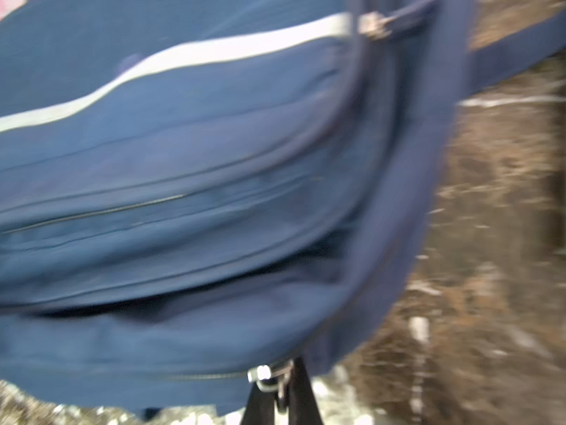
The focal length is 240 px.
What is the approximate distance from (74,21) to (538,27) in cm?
26.5

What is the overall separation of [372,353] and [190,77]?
153 millimetres

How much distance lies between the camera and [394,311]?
13.0cm

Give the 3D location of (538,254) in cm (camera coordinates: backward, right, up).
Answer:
(-11.6, 12.3, -1.9)

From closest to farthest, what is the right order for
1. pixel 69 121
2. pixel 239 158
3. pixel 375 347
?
pixel 239 158, pixel 69 121, pixel 375 347

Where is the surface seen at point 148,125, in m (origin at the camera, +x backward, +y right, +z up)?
(-0.094, -0.053, 0.032)

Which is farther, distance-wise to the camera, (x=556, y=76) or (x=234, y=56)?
(x=556, y=76)

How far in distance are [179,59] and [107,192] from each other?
6.1cm

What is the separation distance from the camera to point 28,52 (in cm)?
14.2

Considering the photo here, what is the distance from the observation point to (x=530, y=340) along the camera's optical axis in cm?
10.9

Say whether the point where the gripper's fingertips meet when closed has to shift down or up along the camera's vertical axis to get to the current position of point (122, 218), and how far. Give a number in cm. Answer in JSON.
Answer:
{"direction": "up", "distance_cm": 4.9}

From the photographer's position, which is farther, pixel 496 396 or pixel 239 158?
pixel 496 396

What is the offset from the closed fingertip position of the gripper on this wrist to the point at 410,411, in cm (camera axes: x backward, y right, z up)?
(-2.3, 6.5, -4.0)

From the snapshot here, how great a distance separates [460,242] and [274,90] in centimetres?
11.9

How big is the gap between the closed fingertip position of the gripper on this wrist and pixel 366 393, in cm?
6.7

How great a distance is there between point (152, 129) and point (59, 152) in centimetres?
4.8

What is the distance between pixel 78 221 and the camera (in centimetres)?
8.8

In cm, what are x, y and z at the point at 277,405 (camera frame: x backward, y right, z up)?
(-7.0, -0.2, -5.3)

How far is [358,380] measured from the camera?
0.128 meters

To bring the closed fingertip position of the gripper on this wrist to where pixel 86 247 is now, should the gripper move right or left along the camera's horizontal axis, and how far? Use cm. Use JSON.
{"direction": "left", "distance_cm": 7.2}

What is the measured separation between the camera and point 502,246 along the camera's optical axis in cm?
12.1

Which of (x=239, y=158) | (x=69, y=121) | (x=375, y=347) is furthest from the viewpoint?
(x=375, y=347)

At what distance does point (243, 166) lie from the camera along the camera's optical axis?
0.080m

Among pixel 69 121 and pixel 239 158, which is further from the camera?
pixel 69 121

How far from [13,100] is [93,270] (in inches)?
4.77

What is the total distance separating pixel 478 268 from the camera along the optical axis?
0.400 feet

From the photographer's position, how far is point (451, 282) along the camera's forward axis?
0.124 meters
